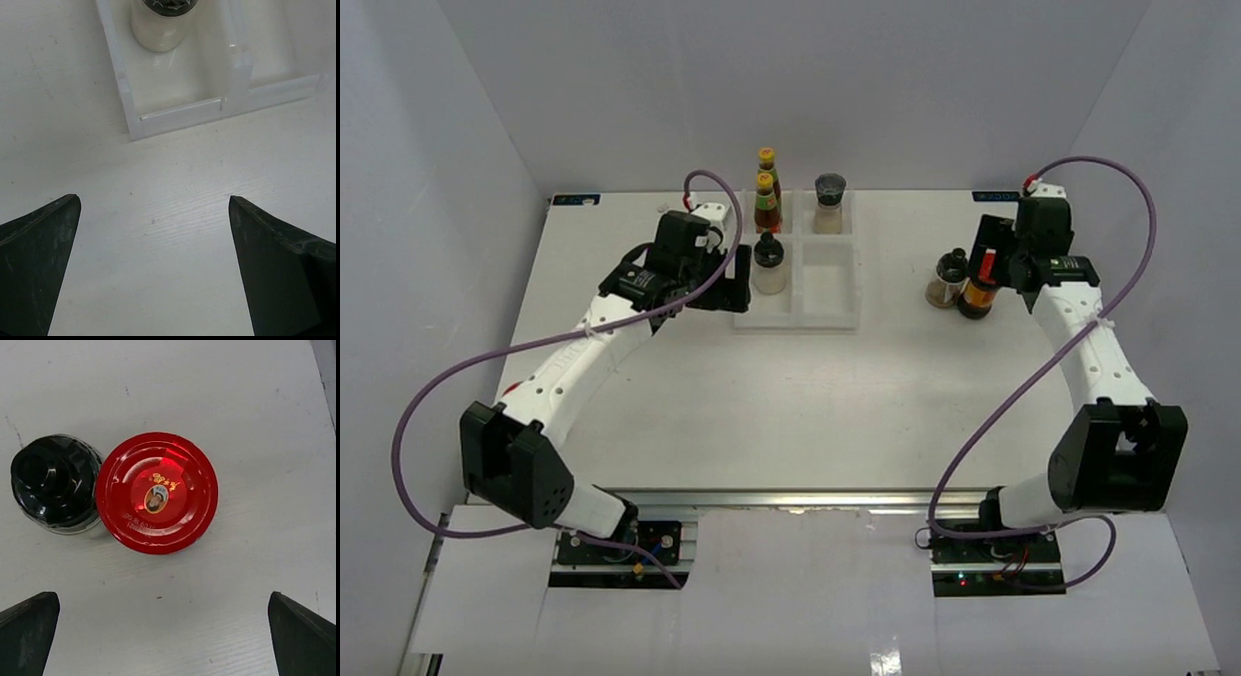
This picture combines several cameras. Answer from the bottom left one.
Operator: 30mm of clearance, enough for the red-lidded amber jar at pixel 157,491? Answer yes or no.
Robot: no
